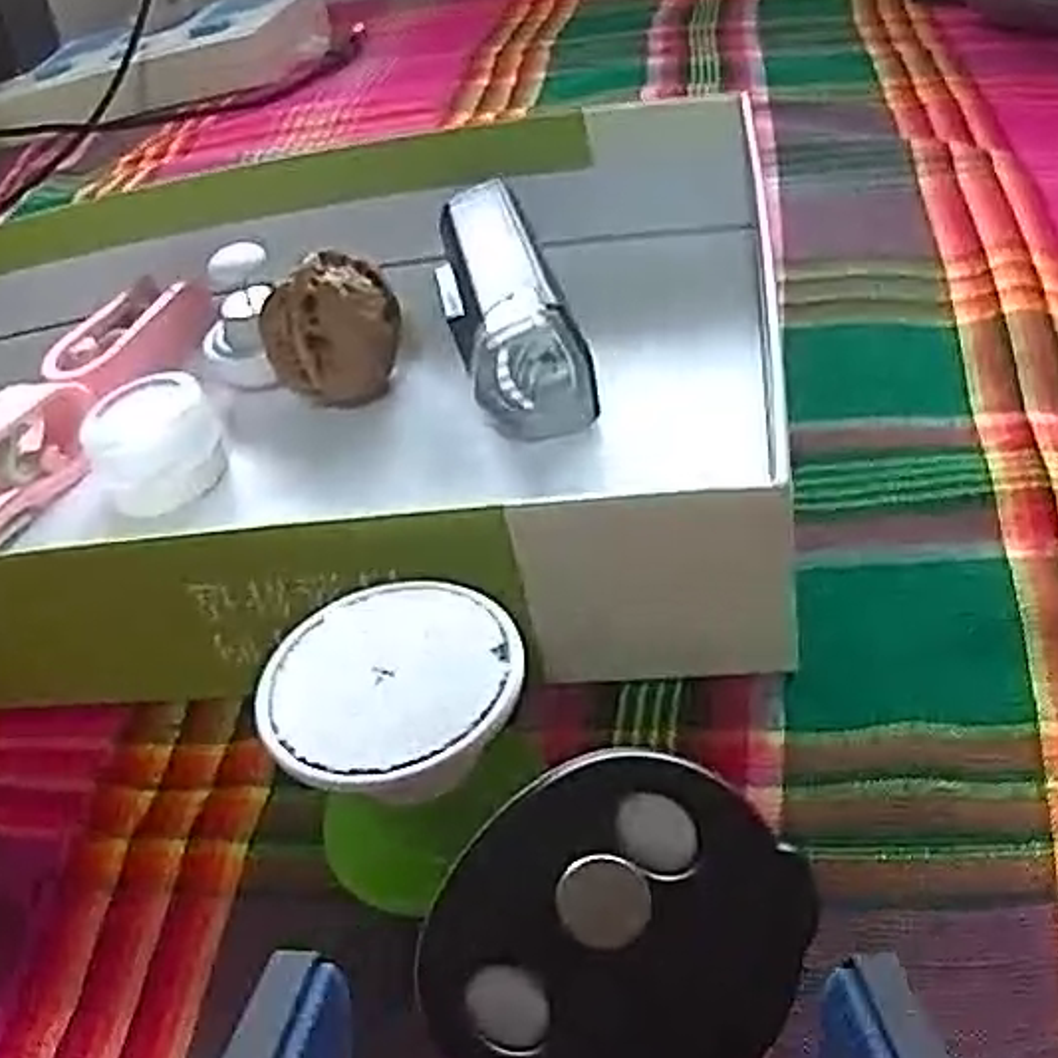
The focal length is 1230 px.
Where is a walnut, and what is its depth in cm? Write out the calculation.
Location: (334, 328)
Opposite edges: (311, 399), (352, 257)
Size in the image = √((352 - 311)² + (399 - 257)²) = 148 px
Real size ≈ 3.0 cm
Distance = focal length · real size / size in the image = 1230 · 3.0 / 148 = 24.9 cm
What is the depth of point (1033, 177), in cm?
27.9
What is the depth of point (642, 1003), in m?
0.131
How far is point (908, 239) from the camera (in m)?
0.264
